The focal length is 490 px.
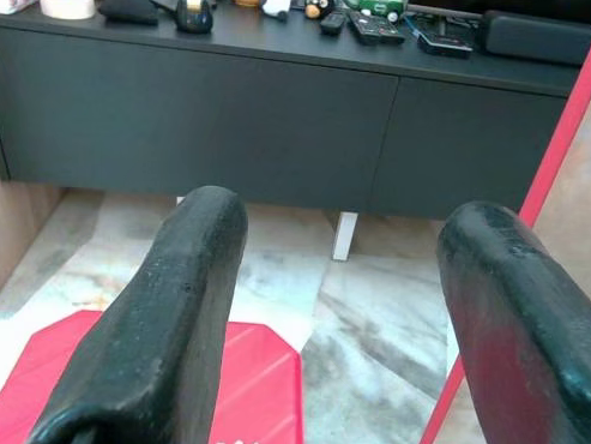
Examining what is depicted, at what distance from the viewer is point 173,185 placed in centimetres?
100.6

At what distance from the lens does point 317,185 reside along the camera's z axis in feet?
3.308

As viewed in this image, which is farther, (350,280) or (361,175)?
(350,280)

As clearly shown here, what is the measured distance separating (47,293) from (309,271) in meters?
0.580

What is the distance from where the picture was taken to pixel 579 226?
1.001ft

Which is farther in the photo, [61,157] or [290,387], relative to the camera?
[61,157]

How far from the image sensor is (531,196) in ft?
1.004

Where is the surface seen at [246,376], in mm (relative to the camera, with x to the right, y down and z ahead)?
(-45, 143, 459)

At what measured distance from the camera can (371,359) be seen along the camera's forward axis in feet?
3.313

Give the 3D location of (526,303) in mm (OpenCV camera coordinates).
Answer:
(32, 11, 68)

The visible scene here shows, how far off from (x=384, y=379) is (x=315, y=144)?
1.592 feet

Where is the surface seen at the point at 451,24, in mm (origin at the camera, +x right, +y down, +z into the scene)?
(346, -438, 1055)

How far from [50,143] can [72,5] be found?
26.2cm

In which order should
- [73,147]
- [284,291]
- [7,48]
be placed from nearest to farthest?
[7,48], [73,147], [284,291]

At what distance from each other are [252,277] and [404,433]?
47.5 cm

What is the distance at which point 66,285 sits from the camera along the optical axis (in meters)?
1.070

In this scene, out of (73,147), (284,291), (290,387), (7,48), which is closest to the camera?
(290,387)

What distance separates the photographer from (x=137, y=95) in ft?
2.930

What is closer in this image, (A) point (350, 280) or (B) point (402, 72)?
(B) point (402, 72)

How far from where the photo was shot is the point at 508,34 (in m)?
0.968

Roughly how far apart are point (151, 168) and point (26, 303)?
384 millimetres

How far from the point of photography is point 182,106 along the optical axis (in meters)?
0.906
